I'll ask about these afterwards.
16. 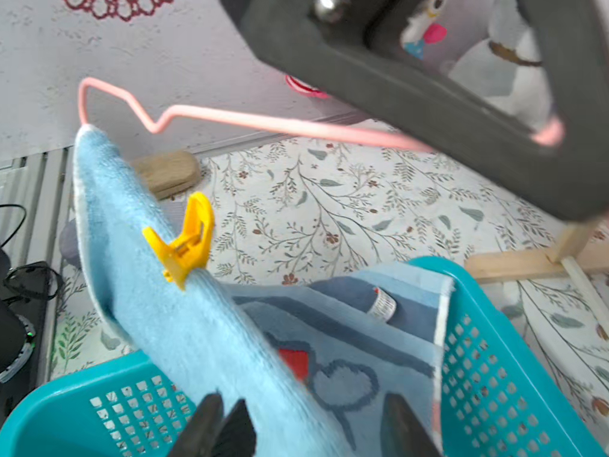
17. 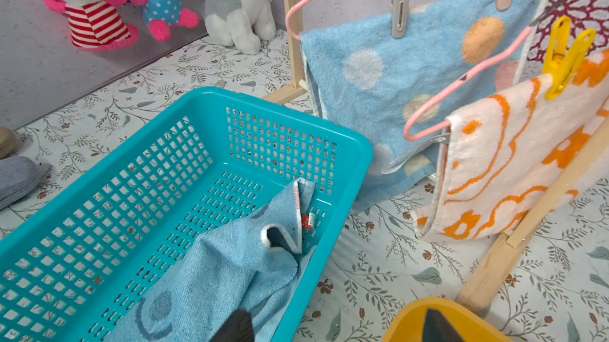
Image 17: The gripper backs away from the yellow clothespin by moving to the left.
